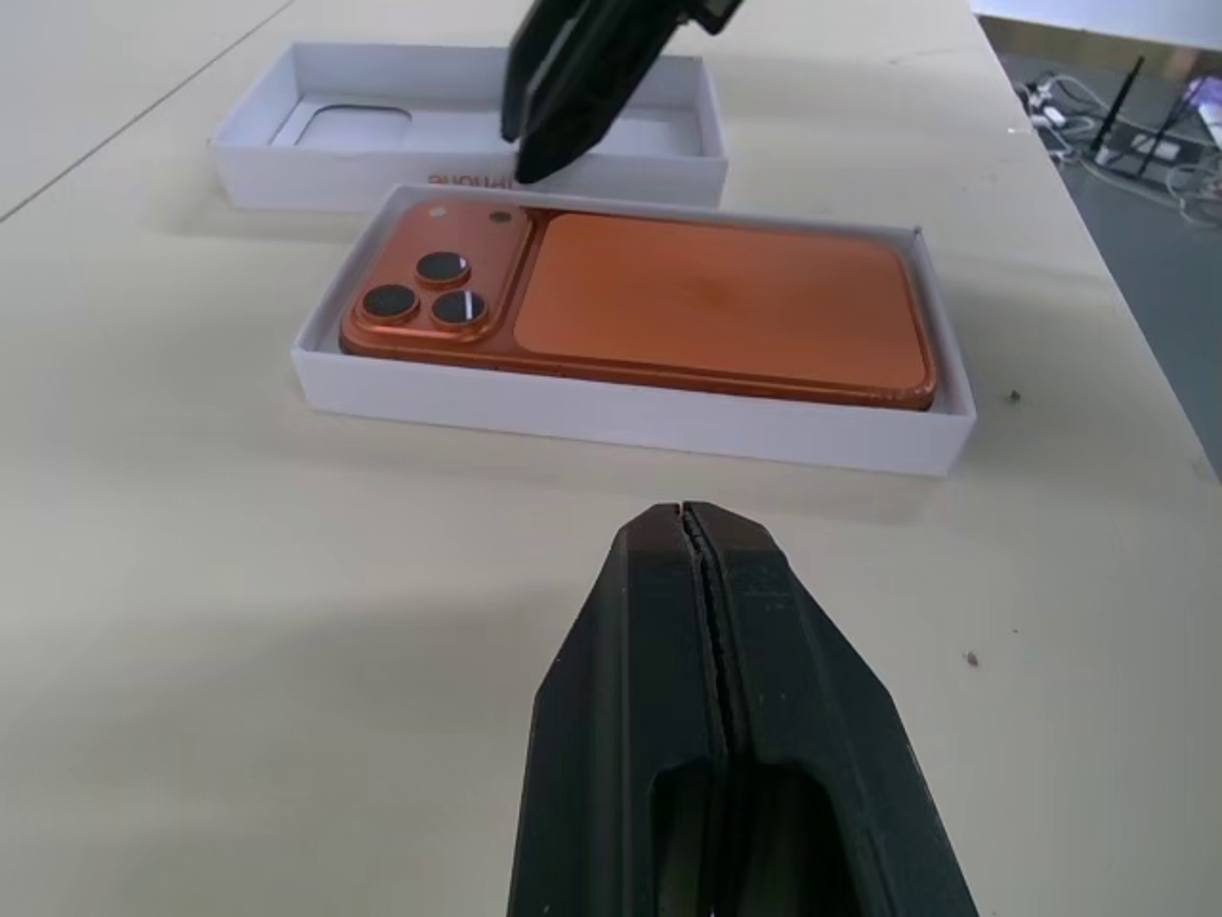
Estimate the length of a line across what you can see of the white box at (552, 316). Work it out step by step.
Actual span ≈ 16.8 cm
Edge pixels: (325, 294), (961, 356)
Span in pixels = √((961 - 325)² + (356 - 294)²) = 639 px
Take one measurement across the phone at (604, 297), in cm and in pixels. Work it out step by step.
Actual span ≈ 14.8 cm
Edge pixels: (368, 276), (923, 326)
Span in pixels = √((923 - 368)² + (326 - 276)²) = 557 px
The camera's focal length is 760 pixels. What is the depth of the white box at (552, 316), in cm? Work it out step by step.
Distance from the camera = focal length × actual span / span in pixels = 760 × 16.8 / 639 = 20.0 cm
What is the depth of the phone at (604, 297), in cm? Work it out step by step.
Distance from the camera = focal length × actual span / span in pixels = 760 × 14.8 / 557 = 20.2 cm
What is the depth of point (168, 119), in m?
0.307
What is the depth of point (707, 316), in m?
0.196
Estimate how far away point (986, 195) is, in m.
0.299
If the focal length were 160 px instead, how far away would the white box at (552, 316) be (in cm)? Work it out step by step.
Distance from the camera = focal length × actual span / span in pixels = 160 × 16.8 / 639 = 4.2 cm
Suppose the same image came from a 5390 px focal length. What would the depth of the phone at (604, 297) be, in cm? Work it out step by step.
Distance from the camera = focal length × actual span / span in pixels = 5390 × 14.8 / 557 = 143.2 cm
